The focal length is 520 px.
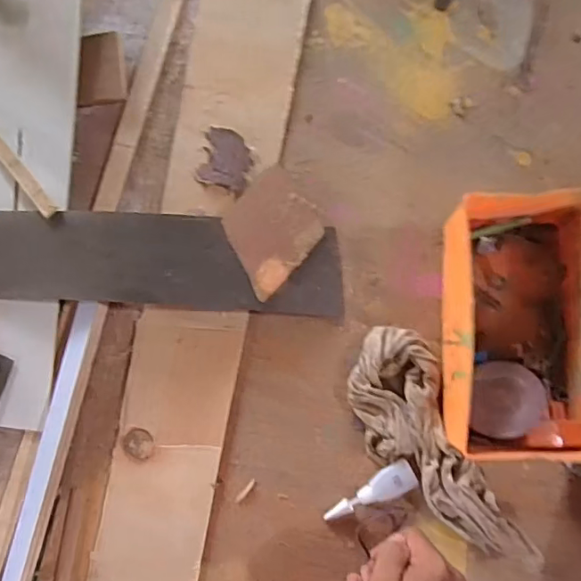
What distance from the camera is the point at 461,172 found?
1.954 ft

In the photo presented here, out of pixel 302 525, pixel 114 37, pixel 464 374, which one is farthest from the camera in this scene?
pixel 114 37

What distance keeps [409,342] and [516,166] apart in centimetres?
21.6

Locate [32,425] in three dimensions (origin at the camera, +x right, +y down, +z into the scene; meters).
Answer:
(-0.293, 0.153, 0.553)

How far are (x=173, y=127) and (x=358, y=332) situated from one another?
308 mm

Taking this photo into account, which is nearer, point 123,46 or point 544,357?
point 544,357

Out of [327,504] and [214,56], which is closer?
[327,504]

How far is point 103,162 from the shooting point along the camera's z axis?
0.599m

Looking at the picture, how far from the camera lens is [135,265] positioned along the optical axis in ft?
1.843

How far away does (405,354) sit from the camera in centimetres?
55.2

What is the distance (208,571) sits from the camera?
1.747ft

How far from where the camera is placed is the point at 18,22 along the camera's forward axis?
1.961ft

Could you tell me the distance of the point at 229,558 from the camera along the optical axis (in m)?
0.535

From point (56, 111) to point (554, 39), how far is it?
1.739ft

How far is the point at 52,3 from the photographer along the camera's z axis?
0.592 metres

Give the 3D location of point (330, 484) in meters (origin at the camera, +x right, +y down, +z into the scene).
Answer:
(0.042, 0.212, 0.552)

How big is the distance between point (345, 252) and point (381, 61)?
0.207 m

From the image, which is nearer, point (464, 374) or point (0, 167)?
point (464, 374)

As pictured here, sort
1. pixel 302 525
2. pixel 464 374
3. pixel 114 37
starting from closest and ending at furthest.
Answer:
pixel 464 374, pixel 302 525, pixel 114 37

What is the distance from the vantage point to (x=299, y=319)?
57.3 cm

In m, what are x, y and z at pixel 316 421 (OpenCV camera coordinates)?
(0.028, 0.145, 0.565)

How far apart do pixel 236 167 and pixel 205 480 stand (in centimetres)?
34.6

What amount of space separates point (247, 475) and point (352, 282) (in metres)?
0.237
